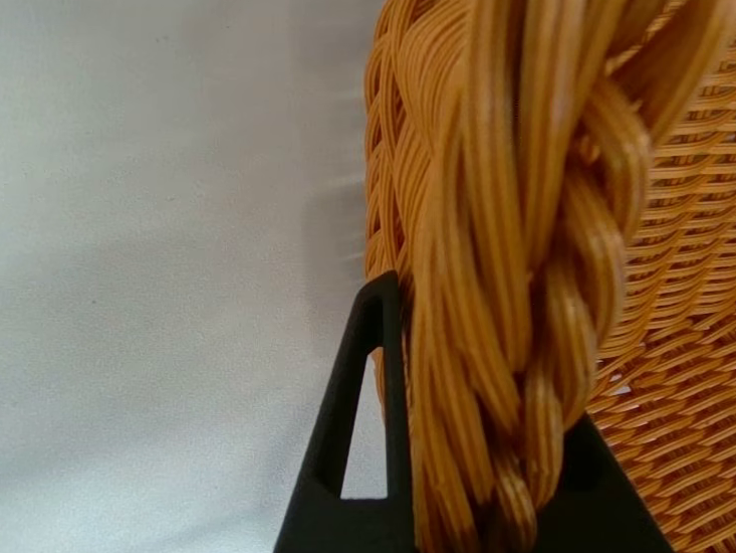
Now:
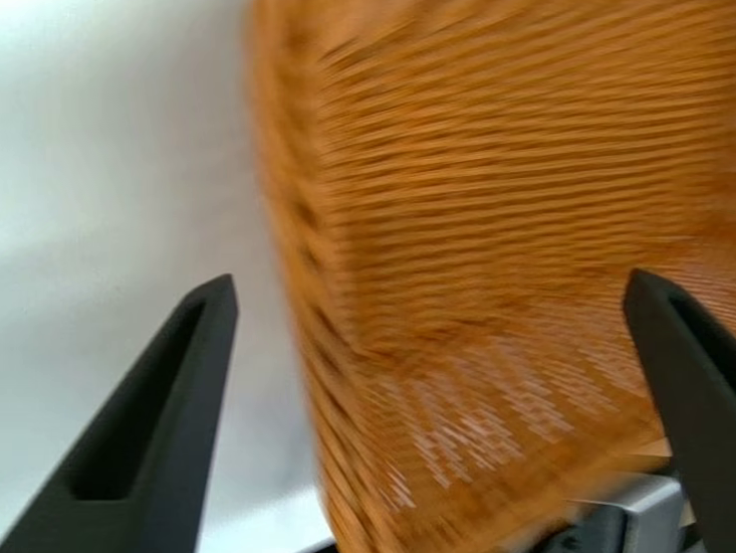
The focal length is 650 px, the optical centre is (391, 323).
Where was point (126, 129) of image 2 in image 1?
[117, 65]
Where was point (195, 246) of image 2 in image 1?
[224, 251]
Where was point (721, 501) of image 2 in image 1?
on the gripper
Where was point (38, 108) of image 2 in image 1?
out of view
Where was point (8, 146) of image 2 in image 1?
out of view
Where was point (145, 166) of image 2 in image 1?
[149, 129]
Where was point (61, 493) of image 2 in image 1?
on the gripper
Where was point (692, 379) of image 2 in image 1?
on the gripper
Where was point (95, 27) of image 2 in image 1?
out of view
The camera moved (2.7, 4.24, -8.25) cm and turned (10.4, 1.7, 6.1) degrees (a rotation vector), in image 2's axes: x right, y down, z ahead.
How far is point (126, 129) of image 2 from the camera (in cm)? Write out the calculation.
In image 1: (117, 65)
Lens distortion: small
With the camera's turn undone = (117, 65) rotated by (-10.4, -1.7, -6.1) degrees = (89, 221)
Disparity in y = 221 - 129 = 92 px
Pixels from centre = 221 - 323 = -102 px
Depth = (focal length * move down - pixels from centre * move ahead) / disparity = (650 * 4.24 - (-102) * (-8.25)) / 92 = (2756 - 841.5) / 92 = 1914.5 / 92 = 20.8 cm
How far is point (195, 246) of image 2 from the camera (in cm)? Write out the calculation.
In image 1: (224, 251)
Lens distortion: small
With the camera's turn undone = (224, 251) rotated by (-10.4, -1.7, -6.1) degrees = (203, 388)
Disparity in y = 388 - 246 = 142 px
Pixels from centre = 388 - 323 = 65 px
Depth = (focal length * move down - pixels from centre * move ahead) / disparity = (650 * 4.24 - 65 * (-8.25)) / 142 = (2756 - (-536.25)) / 142 = 3292.25 / 142 = 23.2 cm
